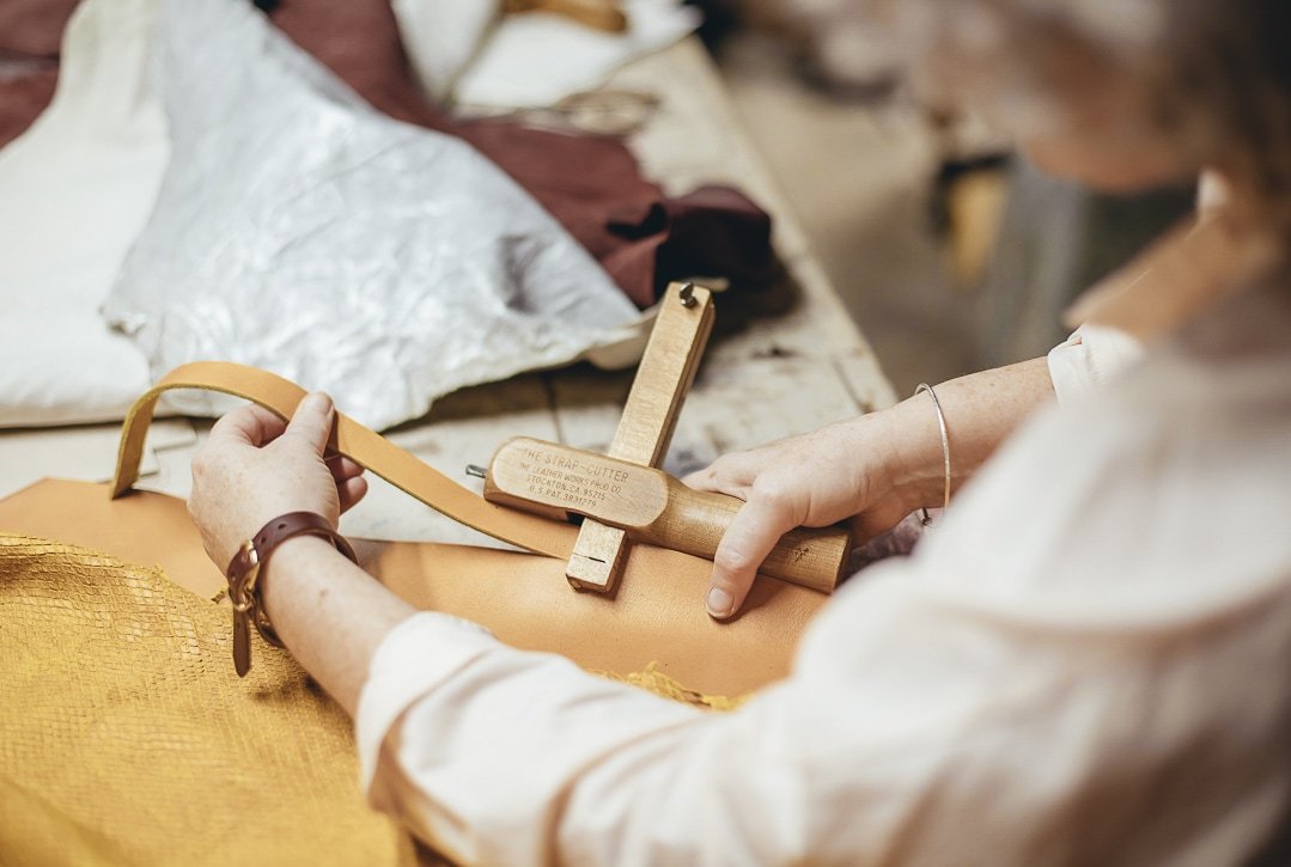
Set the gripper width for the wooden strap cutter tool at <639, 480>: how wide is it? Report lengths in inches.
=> 6.4 inches
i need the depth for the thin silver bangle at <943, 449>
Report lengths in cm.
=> 82.6 centimeters
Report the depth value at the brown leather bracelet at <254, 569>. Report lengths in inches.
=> 28.8 inches
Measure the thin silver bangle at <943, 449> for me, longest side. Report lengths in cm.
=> 6.9 centimeters
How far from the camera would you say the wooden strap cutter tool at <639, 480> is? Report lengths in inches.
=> 33.3 inches
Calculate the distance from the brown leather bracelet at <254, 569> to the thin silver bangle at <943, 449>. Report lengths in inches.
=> 13.5 inches
